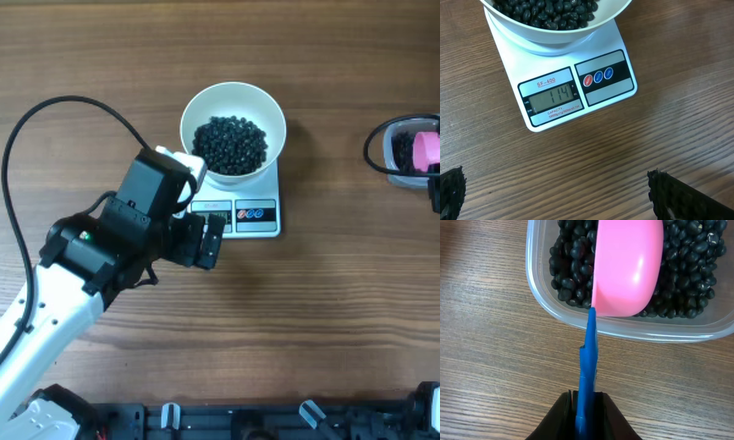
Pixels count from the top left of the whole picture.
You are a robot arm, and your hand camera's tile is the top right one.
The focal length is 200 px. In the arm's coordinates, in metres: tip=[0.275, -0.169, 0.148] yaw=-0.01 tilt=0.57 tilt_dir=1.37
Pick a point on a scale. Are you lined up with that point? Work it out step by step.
Scale: pixel (573, 85)
Going straight down, the gripper lands at: (545, 149)
Error right in the image: about 0.032 m
Error up in the image: about 0.078 m
Image right, in the arm's axes = (cos(yaw), sin(yaw)) = (cos(-0.01), sin(-0.01)) = (1.000, -0.010)
Image up, in the arm's axes = (-sin(yaw), cos(yaw)) = (0.010, 1.000)
Move = error right * image right + error up * image up = 0.032 * (1.000, -0.010) + 0.078 * (0.010, 1.000) = (0.033, 0.078) m
Goal = tip + move = (0.275, -0.169) + (0.033, 0.078) = (0.308, -0.091) m
Distance to move = sqrt(0.033^2 + 0.078^2) = 0.085 m
Lined up (within 0.02 m)? 0.085 >= 0.02, so no
